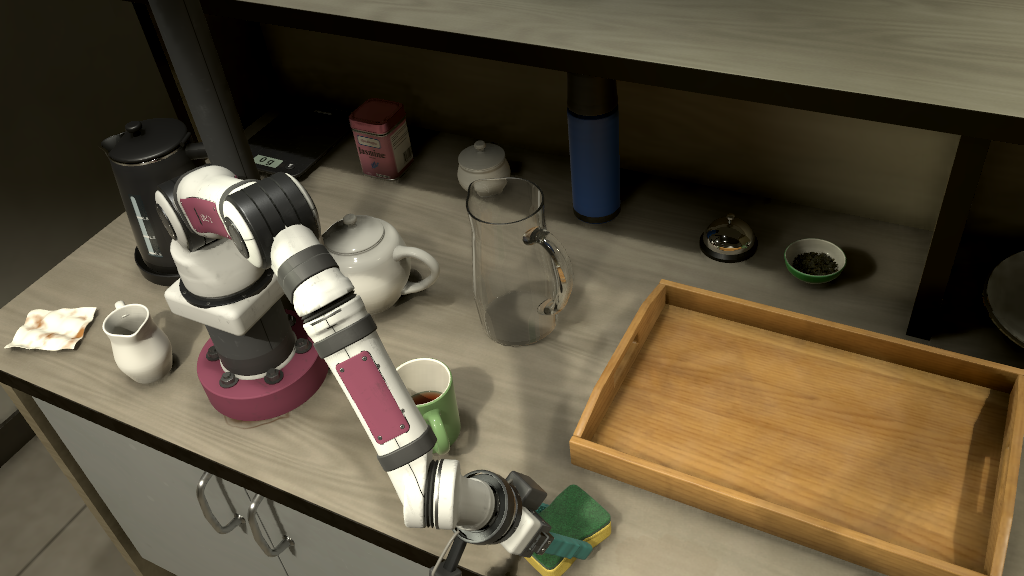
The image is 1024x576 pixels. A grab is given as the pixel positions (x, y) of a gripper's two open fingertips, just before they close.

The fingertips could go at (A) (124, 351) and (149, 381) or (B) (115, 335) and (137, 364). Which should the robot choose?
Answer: B

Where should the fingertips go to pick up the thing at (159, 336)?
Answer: [[108, 358], [168, 332]]

